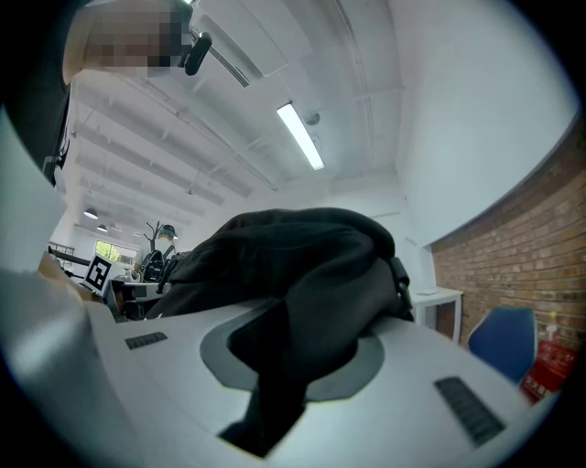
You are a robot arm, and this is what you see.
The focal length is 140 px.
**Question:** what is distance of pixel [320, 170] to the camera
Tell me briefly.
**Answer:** About 9.4 feet.

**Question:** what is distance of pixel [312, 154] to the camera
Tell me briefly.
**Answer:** About 6.3 feet.

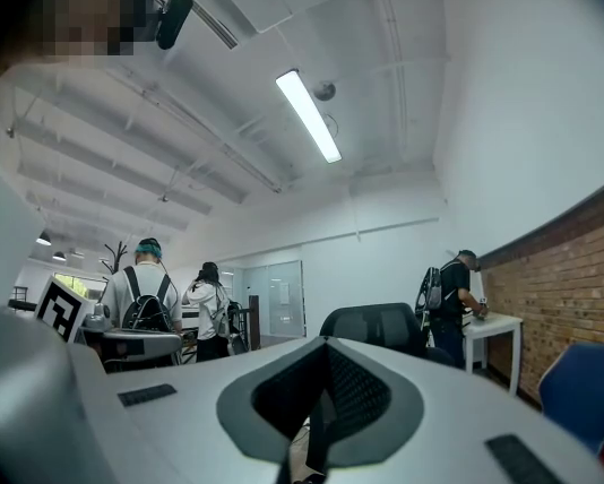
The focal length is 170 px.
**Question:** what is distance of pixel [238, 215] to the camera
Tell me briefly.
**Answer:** About 13.4 feet.

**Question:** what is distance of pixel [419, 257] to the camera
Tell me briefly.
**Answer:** About 6.5 feet.

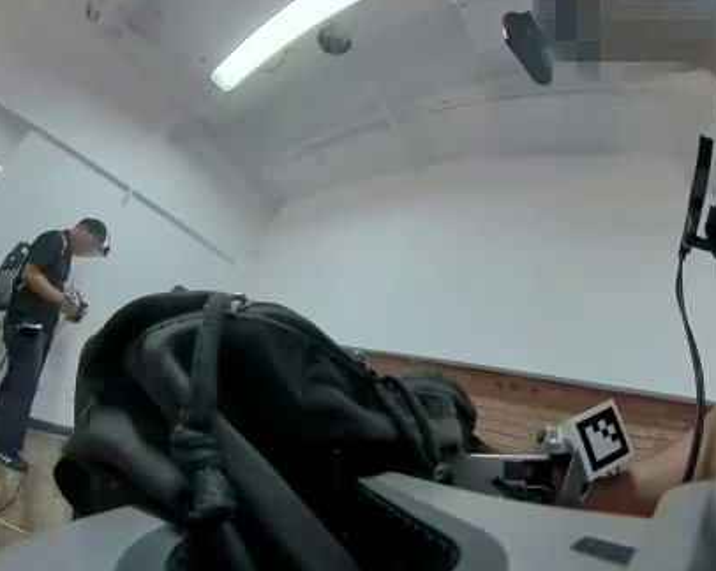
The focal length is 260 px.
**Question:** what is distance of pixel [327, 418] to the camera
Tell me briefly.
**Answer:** About 0.3 feet.

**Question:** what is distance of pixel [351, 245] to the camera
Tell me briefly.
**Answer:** About 7.3 feet.

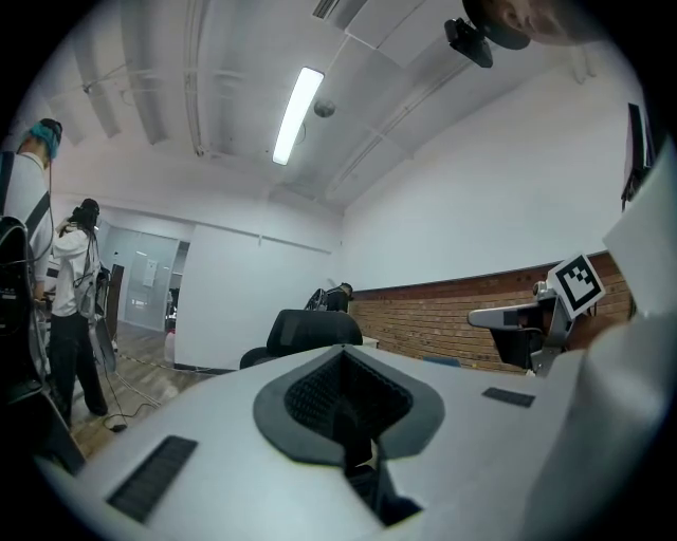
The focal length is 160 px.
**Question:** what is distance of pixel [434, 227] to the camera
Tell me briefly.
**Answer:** About 4.5 feet.

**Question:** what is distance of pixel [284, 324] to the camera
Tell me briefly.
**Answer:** About 1.7 feet.

